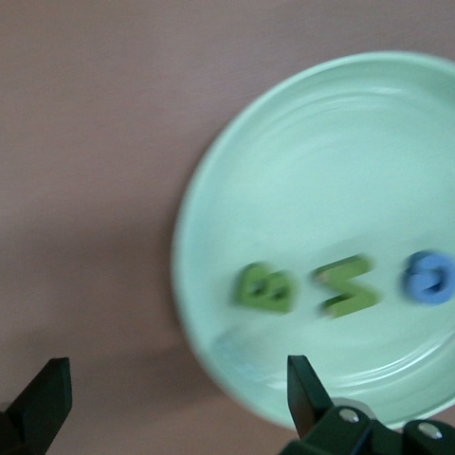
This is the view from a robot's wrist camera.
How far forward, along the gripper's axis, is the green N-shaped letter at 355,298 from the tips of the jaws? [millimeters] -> 42 millimeters
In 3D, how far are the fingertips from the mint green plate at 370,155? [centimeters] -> 14 centimeters
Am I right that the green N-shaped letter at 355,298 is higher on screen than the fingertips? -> yes
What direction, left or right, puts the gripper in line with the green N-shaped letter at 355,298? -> right
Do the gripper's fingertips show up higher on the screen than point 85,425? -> yes
